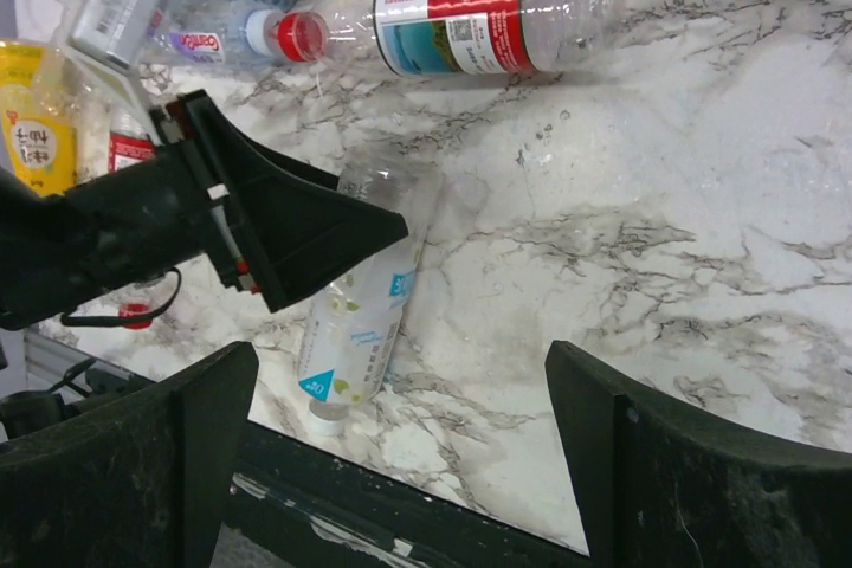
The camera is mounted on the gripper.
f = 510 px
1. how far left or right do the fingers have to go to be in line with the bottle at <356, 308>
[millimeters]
Left by 34 millimeters
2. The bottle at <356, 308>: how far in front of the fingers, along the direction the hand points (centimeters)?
12.1 centimeters
